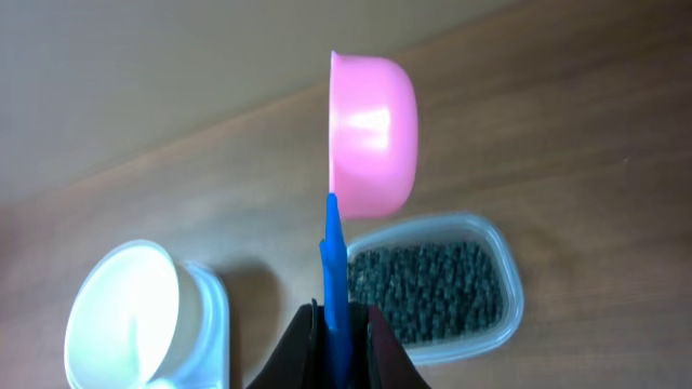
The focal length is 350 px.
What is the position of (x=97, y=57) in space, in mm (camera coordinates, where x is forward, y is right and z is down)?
(462, -326, -181)

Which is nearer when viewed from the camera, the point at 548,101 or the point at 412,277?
the point at 412,277

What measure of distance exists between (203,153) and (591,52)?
566 millimetres

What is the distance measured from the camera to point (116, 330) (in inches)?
17.39

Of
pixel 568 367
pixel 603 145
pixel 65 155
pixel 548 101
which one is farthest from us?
pixel 65 155

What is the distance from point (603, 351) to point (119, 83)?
0.660 m

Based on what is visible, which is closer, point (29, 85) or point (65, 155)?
point (29, 85)

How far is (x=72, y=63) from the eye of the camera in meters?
0.464

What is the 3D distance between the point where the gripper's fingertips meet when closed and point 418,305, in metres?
0.250

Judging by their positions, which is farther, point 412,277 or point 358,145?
point 412,277

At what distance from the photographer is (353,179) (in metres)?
0.131

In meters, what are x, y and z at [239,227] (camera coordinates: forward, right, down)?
(0.503, -0.148, 0.048)

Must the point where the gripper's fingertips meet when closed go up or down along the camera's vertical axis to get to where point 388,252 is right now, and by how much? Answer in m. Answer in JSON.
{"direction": "down", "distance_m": 0.023}

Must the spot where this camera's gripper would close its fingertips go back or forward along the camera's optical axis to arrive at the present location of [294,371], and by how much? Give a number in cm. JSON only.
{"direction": "back", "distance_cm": 3.4}

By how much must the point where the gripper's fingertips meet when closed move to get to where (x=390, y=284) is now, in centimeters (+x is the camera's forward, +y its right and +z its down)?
(23.7, 4.6, 5.1)

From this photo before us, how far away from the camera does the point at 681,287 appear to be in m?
0.301

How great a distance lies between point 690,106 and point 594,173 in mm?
112

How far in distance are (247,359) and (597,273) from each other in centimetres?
38.9

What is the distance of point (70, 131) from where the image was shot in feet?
1.902

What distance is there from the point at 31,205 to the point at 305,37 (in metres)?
0.696

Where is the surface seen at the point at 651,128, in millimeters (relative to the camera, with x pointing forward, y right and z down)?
(355, 316, -68)

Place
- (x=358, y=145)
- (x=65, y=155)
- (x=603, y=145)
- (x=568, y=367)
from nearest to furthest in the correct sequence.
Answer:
(x=358, y=145)
(x=568, y=367)
(x=603, y=145)
(x=65, y=155)

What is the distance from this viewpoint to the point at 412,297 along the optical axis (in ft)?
1.075

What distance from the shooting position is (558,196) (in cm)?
36.4

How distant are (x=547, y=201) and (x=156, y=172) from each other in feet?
1.980

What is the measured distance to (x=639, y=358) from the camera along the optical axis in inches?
11.56

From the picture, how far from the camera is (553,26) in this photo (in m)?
0.439
